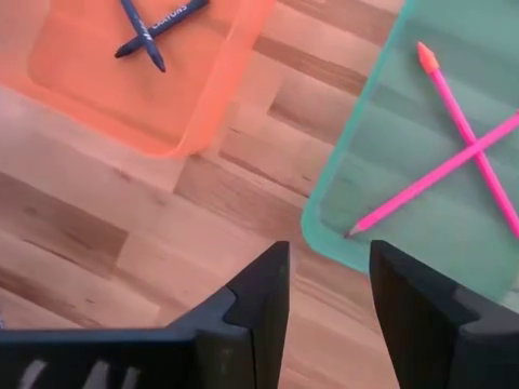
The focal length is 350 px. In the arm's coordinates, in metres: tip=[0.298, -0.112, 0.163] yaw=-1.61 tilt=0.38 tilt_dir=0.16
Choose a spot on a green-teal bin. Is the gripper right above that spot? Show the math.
Green-teal bin: at (488, 65)
Where the gripper would land: (332, 222)
Error right in the picture ≈ 0.126 m
Error up in the picture ≈ 0.126 m
Picture right, in the arm's axes = (cos(yaw), sin(yaw)) = (cos(-1.61), sin(-1.61)) = (-0.039, -0.999)
Picture up, in the arm's axes = (-sin(yaw), cos(yaw)) = (0.999, -0.039)
Move = error right × picture right + error up × picture up = 0.126 × (-0.039, -0.999) + 0.126 × (0.999, -0.039) = (0.121, -0.131) m
New position = tip + move = (0.298, -0.112) + (0.121, -0.131) = (0.419, -0.243) m
Length of the move = √(0.121² + (-0.131)²) = 0.178 m
Lined up (within 0.02 m)? 0.178 ≥ 0.02, so no
